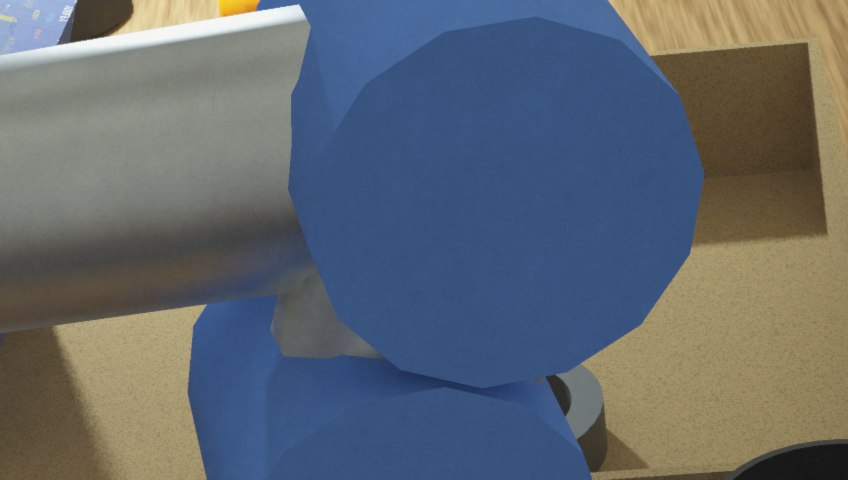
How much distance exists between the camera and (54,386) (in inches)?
46.62

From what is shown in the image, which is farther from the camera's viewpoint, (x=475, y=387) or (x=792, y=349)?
(x=792, y=349)

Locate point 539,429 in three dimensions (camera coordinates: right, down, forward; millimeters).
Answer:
(32, 53, 692)

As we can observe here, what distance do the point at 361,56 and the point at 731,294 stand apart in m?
0.567

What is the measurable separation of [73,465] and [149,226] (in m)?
0.441

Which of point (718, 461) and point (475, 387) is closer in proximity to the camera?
point (475, 387)

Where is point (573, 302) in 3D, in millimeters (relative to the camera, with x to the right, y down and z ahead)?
(41, 17, 677)

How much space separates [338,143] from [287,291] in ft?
0.281

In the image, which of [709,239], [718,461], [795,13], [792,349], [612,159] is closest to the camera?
[612,159]

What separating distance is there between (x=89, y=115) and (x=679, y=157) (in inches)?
6.55

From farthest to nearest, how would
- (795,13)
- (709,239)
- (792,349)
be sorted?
(795,13)
(709,239)
(792,349)

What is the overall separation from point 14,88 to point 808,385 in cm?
50.0

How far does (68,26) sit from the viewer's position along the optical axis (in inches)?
47.79

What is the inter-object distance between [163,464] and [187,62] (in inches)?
17.27

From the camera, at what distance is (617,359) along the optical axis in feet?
3.763

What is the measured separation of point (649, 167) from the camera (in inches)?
26.13

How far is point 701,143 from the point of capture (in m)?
1.295

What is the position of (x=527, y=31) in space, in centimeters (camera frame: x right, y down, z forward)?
(2.7, -5.4, 64.0)

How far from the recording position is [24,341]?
1228 mm

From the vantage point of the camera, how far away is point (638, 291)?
679 millimetres

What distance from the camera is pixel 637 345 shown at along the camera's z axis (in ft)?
3.794

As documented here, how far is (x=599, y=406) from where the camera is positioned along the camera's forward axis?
106.6 centimetres

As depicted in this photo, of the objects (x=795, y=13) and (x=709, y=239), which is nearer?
(x=709, y=239)
